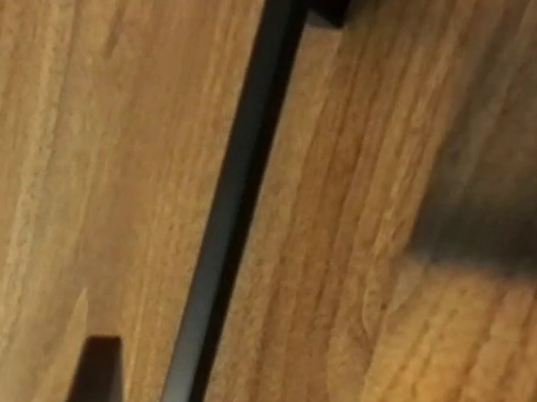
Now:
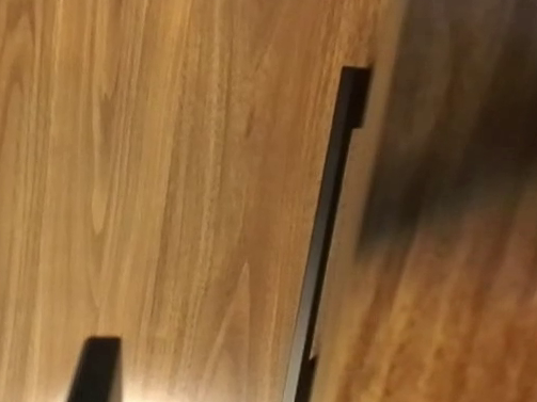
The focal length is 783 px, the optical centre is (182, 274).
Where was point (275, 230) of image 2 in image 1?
[143, 231]
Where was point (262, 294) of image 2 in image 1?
hidden
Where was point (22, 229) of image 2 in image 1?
out of view
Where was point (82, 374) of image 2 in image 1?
on the gripper
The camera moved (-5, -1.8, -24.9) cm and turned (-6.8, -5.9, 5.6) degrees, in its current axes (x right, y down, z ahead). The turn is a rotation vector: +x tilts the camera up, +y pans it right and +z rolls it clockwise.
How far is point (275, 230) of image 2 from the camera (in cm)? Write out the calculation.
In image 1: (143, 231)
Lens distortion: small
With the camera's turn undone = (143, 231) rotated by (6.8, 5.9, -5.6) degrees = (215, 137)
Shift in y = 137 - 230 = -93 px
Pixels from centre = 137 - 274 = -137 px
Depth = (focal length * move down - pixels from centre * move ahead) / shift = (783 * (-1.8) - (-137) * (-24.9)) / (-93) = (-1409.4 - 3411.3) / (-93) = -4820.7 / (-93) = 51.8 cm
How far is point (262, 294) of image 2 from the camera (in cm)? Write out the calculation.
In image 1: hidden, so can't triangulate
Depth: about 52.8 cm
